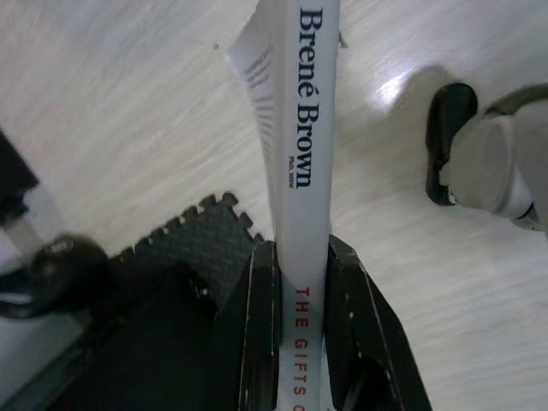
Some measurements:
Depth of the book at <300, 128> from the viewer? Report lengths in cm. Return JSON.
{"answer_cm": 7.4}
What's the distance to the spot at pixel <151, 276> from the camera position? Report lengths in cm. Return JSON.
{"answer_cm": 80.3}
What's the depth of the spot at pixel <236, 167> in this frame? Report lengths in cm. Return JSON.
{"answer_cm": 67.7}
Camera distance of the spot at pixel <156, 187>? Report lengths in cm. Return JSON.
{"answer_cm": 74.7}
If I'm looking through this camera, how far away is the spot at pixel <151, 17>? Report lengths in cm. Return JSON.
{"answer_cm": 62.6}
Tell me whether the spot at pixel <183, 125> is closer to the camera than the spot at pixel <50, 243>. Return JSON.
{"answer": true}
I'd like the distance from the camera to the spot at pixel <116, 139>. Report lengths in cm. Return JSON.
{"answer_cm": 73.6}
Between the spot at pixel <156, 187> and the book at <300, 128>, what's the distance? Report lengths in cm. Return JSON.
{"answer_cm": 72.2}
